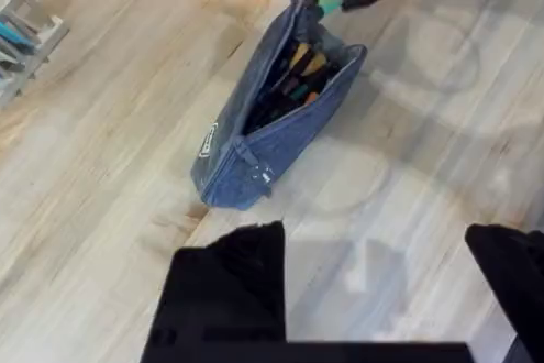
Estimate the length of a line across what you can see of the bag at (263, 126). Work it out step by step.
Real size ≈ 23.4 cm
Endpoints: (212, 204), (326, 32)
Size in the image = √((326 − 212)² + (204 − 32)²) = 206 px
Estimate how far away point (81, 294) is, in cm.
42.5
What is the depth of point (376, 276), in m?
0.444
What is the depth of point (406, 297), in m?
0.442
